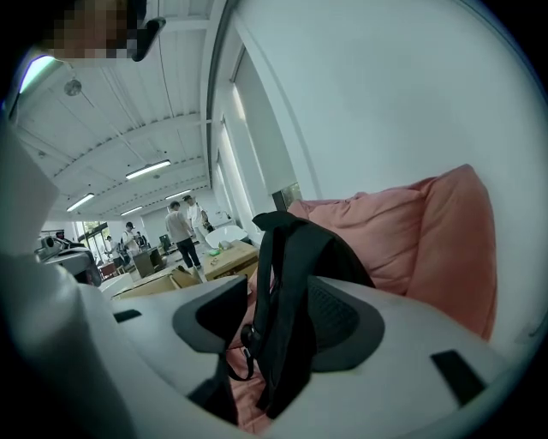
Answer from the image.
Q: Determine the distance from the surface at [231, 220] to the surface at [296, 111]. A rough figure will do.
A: About 321 cm, straight-line.
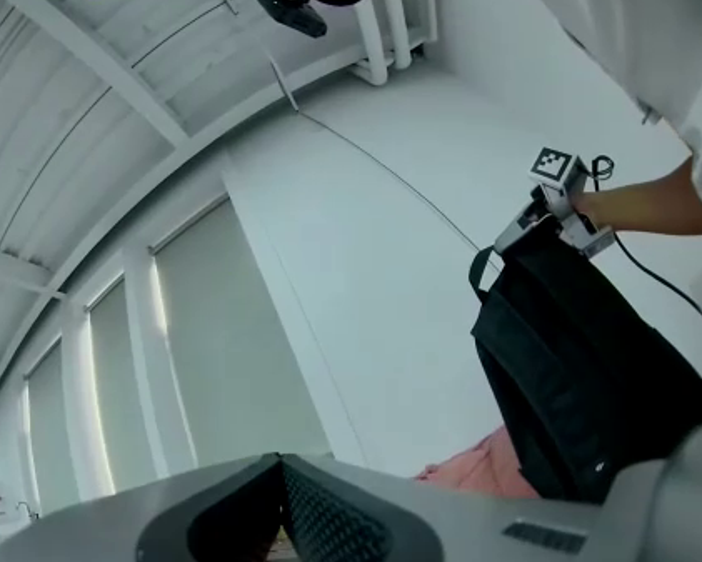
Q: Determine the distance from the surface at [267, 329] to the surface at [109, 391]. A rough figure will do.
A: About 140 cm, straight-line.
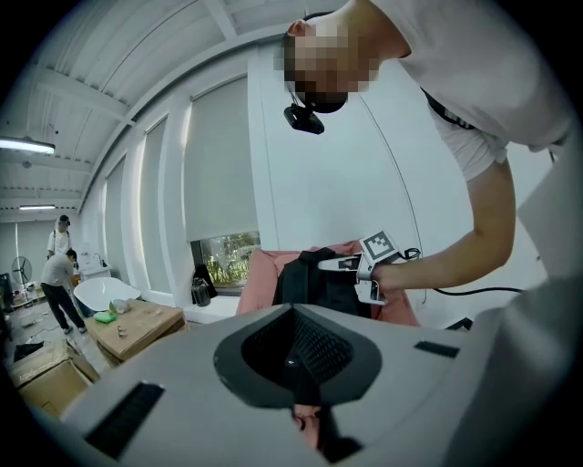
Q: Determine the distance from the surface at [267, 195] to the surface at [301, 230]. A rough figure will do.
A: About 26 cm, straight-line.
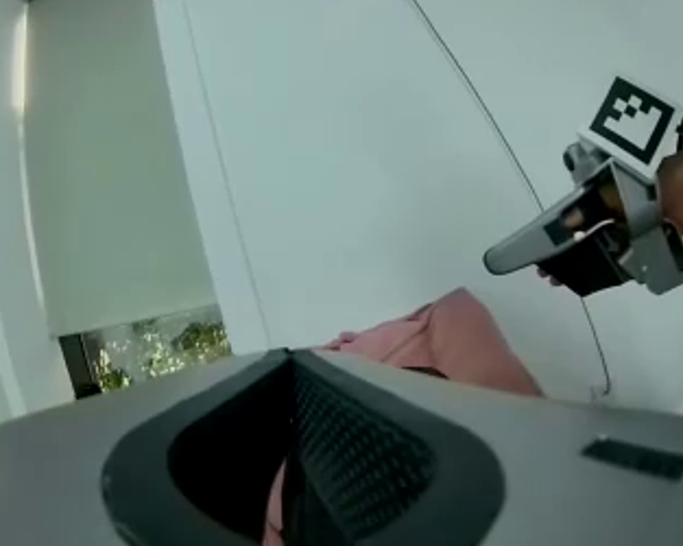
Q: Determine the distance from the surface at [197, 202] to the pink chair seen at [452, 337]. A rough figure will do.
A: About 70 cm, straight-line.
